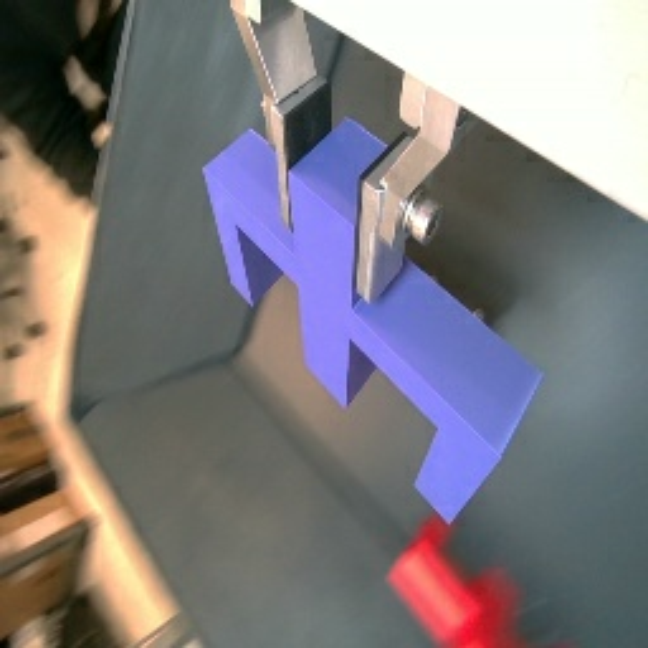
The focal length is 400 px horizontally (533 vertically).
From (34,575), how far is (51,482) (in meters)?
0.36

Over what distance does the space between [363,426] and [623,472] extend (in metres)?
0.24

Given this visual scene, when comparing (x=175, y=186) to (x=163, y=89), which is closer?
(x=163, y=89)

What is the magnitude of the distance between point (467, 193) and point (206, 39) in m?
0.30

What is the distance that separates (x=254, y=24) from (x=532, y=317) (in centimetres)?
33.6

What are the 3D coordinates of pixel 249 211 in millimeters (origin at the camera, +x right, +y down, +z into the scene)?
(-30, -37, 173)

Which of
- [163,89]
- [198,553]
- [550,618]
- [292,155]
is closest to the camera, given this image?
[292,155]

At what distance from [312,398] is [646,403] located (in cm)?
33.0

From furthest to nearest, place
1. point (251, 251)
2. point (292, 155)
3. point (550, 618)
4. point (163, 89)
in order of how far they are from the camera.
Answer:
point (163, 89)
point (550, 618)
point (251, 251)
point (292, 155)

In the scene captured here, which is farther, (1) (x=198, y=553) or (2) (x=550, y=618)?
(1) (x=198, y=553)

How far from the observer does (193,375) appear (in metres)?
0.56

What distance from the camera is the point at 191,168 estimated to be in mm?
465

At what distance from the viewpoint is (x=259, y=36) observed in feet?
0.38

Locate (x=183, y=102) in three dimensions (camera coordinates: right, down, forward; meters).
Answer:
(-0.149, -0.185, 0.439)

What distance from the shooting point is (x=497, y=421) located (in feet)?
0.43

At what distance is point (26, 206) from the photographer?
2448 millimetres

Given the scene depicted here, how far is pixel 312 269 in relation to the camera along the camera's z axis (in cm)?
15.4

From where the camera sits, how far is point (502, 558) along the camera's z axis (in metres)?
0.39

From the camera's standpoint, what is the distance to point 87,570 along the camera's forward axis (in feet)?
5.75

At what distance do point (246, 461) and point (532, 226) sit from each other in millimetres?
374

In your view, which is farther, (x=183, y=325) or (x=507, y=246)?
(x=183, y=325)

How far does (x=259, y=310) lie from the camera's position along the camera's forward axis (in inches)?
21.06

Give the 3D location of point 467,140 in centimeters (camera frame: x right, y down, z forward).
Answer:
(14.6, -13.4, 38.2)
